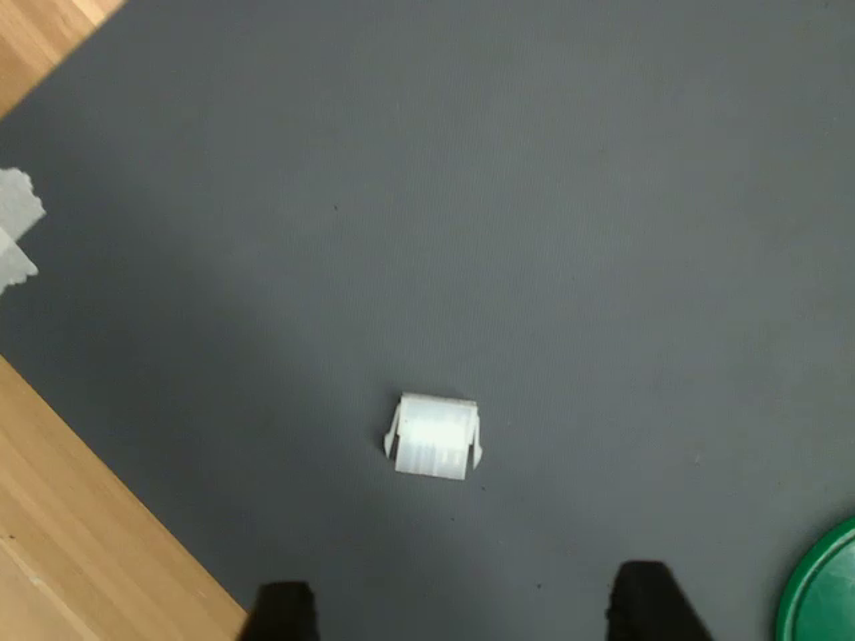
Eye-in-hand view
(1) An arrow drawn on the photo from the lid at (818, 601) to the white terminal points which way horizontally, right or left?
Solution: left
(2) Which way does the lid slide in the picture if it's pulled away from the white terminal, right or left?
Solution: right
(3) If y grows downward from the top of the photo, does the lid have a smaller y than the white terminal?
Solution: no
